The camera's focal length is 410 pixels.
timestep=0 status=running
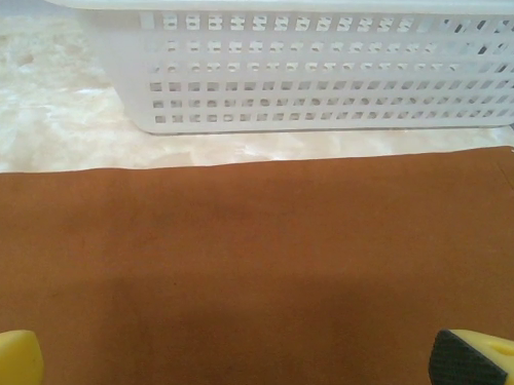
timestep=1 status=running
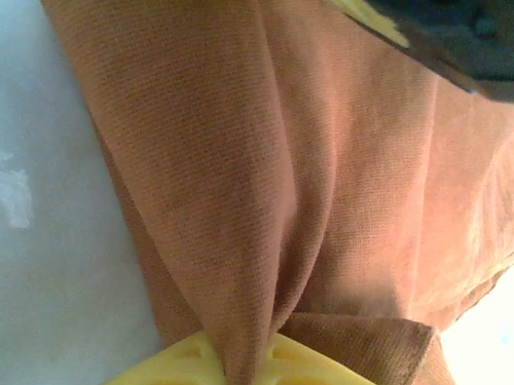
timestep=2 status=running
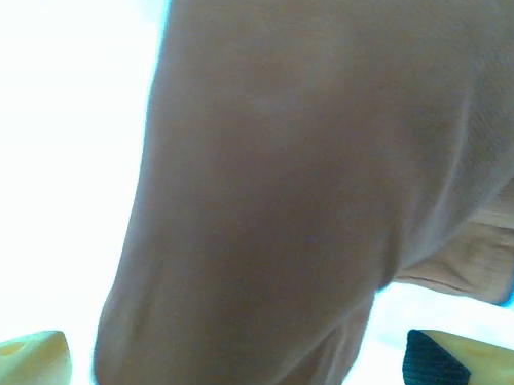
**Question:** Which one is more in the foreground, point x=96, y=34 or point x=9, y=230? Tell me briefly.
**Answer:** The nearer one is point x=96, y=34.

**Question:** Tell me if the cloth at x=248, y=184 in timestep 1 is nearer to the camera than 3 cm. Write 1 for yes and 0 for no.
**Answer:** 0

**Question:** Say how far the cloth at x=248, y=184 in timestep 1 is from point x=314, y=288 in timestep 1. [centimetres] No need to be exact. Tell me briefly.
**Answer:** Estimated: 5 cm.

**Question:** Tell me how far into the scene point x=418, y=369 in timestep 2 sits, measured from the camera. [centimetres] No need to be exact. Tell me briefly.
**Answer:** Point x=418, y=369 in timestep 2 sits about 9 cm away.

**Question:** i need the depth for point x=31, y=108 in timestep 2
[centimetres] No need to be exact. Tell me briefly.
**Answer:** Around 21 cm.

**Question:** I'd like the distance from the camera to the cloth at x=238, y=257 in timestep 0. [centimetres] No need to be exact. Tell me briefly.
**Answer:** The camera is 21 cm from the cloth at x=238, y=257 in timestep 0.

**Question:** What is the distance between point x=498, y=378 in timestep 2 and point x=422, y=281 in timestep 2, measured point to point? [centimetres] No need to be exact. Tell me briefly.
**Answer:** Roughly 12 cm.

